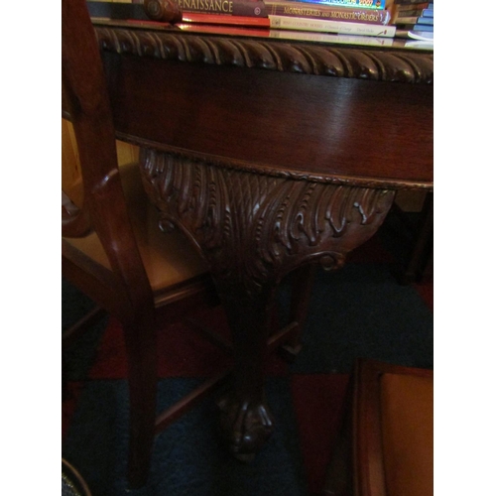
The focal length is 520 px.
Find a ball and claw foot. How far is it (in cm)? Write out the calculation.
Pixel: (244, 427)
Opposite edges: (230, 397), (254, 457)
Span in the image = sqrt((254 - 230)^2 + (457 - 397)^2) = 65 px
Actual span: about 12.0 cm
Depth = focal length * actual span / span in the image = 520 * 12.0 / 65 = 96.0 cm
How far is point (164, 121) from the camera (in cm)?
64.2
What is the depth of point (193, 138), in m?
0.634
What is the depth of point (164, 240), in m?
0.856
